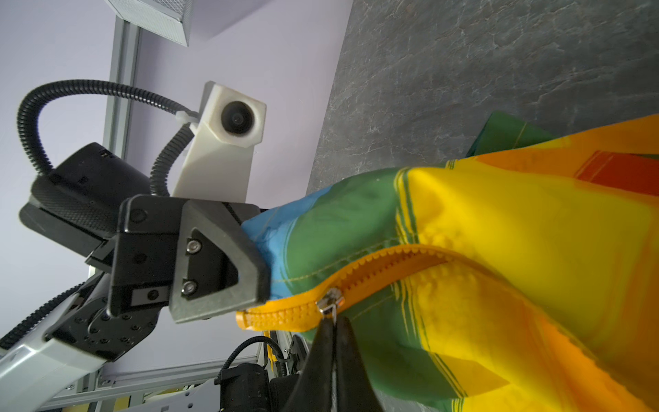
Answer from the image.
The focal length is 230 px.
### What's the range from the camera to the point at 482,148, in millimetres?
179 mm.

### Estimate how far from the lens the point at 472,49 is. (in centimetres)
23.3 cm.

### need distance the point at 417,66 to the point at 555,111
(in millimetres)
174 mm.

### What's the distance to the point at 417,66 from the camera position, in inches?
11.8 in.

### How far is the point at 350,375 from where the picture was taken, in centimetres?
6.4 cm.

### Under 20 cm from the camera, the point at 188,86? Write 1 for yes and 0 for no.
0

